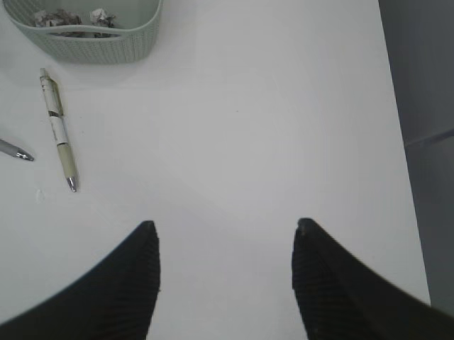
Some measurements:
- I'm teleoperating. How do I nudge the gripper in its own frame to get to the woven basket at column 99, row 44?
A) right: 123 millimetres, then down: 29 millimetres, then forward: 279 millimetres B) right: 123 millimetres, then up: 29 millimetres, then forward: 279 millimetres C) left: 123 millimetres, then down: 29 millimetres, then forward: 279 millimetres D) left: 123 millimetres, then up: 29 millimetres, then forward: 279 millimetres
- D) left: 123 millimetres, then up: 29 millimetres, then forward: 279 millimetres
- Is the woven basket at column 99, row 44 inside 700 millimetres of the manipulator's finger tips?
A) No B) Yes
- B) Yes
